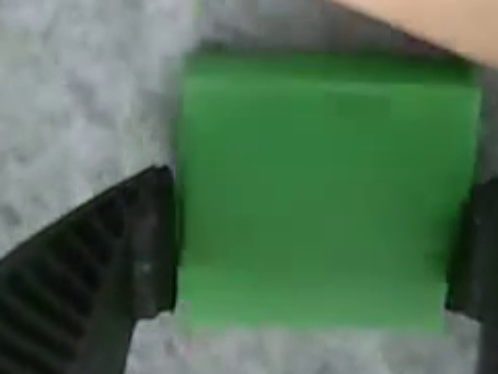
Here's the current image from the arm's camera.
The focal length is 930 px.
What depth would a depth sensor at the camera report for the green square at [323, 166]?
11.4 centimeters

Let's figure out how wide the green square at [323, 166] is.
3.5 centimeters

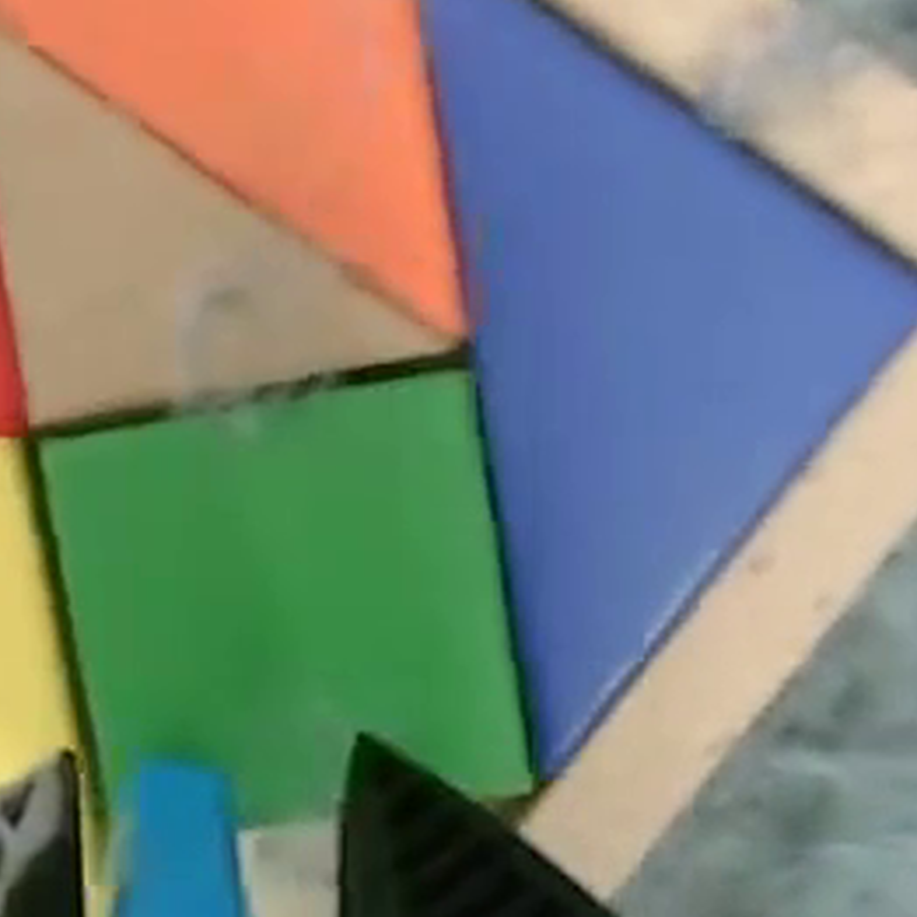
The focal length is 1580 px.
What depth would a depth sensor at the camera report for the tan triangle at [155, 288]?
12.7 centimeters

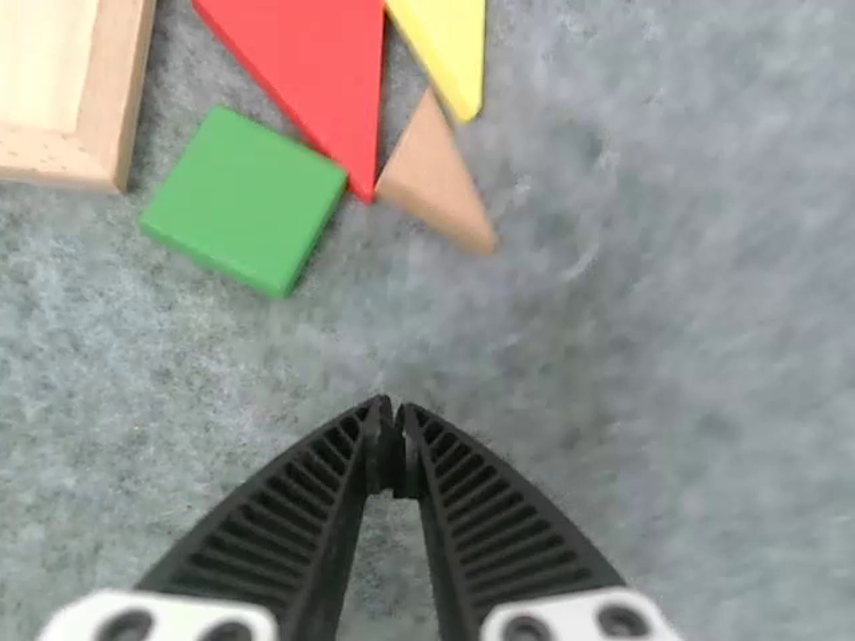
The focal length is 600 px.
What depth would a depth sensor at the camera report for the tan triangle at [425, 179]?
15.8 centimeters

